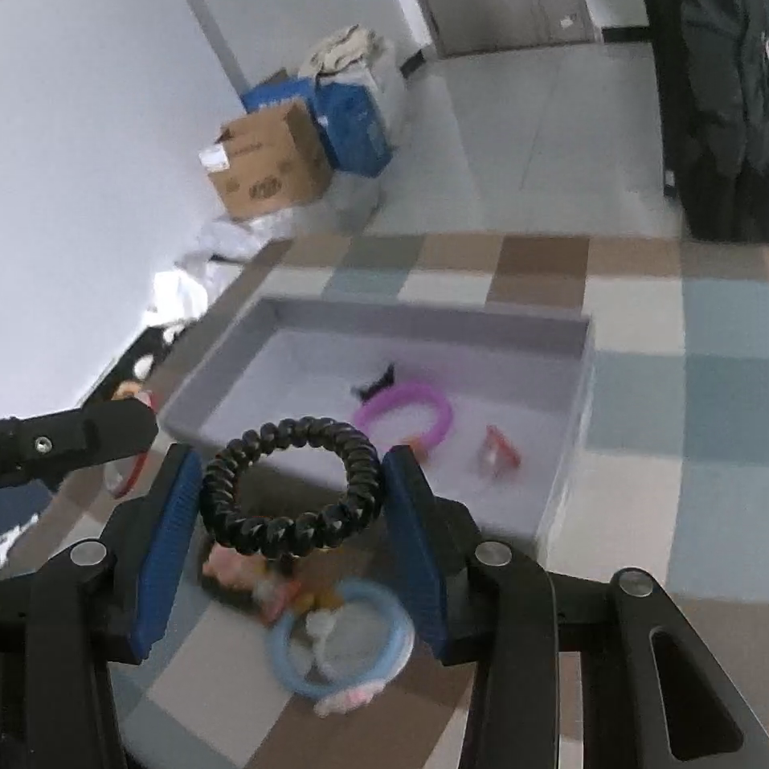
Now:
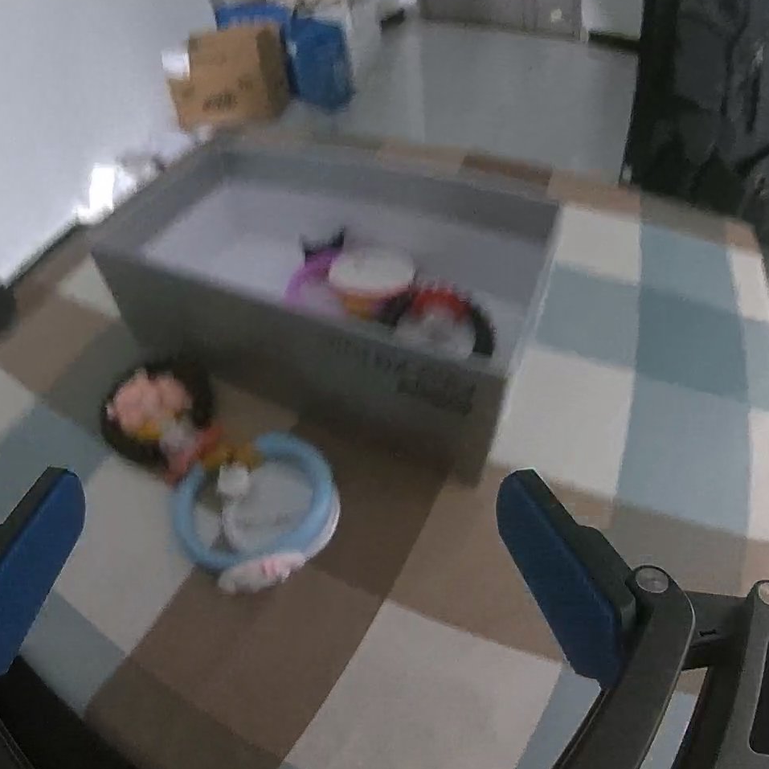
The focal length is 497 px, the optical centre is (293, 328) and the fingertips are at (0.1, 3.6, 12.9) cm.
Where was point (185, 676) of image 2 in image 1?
out of view
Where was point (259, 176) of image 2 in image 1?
[306, 321]
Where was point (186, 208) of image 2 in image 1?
[243, 365]
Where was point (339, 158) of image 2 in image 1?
[377, 292]
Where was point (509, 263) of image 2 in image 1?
[548, 380]
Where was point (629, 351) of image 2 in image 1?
[677, 434]
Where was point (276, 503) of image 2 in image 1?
[358, 638]
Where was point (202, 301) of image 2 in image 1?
[273, 477]
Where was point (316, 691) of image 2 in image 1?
out of view
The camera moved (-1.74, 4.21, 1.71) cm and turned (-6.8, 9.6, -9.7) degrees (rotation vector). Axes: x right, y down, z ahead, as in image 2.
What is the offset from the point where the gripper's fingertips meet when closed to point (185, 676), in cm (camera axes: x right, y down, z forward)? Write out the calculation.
Same point in image 1: out of view, so can't triangulate
Depth by eye ~ 13.1 cm
Right of the camera ~ -3.6 cm
Down from the camera ~ 11.4 cm
Offset = (right, down, depth) - fingertips = (-3.6, 11.4, 13.1) - (0.1, 3.6, 12.9) = (-3.7, 7.8, 0.2) cm
Between the fingers? no
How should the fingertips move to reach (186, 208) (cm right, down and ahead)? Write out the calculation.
Same point in image 1: (243, 365)
Lens distortion: small
Corrected for the turn = (243, 365) rotated by (6.8, -9.6, 9.7) degrees = (156, 290)
Disparity in y = 290 - 208 = 82 px
Pixels from centre = 290 - 328 = -38 px
Depth = (focal length * move down - pixels from centre * move ahead) / disparity = (497 * 4.21 - (-38) * 1.71) / 82 = (2092.37 - (-64.98)) / 82 = 2157.35 / 82 = 26.3 cm
Right of the camera ~ -5.9 cm
Down from the camera ~ -6.6 cm
Offset = (right, down, depth) - fingertips = (-5.9, -6.6, 26.3) - (0.1, 3.6, 12.9) = (-6.0, -10.2, 13.4) cm
Between the fingers? no
